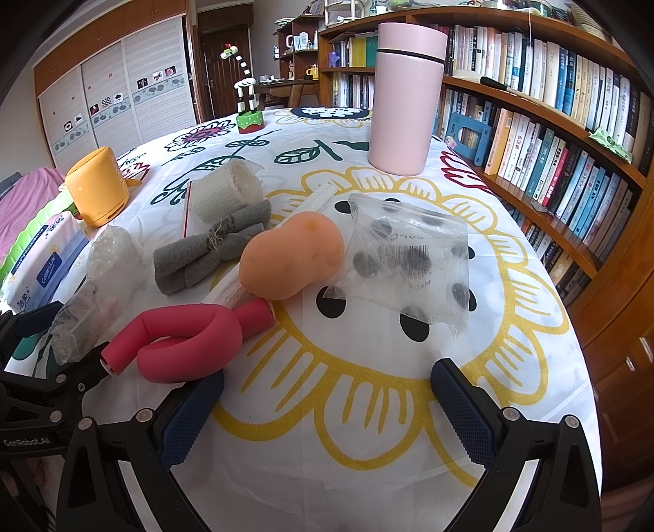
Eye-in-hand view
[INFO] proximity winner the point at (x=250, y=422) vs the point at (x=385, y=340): point at (x=250, y=422)
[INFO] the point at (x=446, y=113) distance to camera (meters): 0.622
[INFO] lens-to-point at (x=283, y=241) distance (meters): 0.106
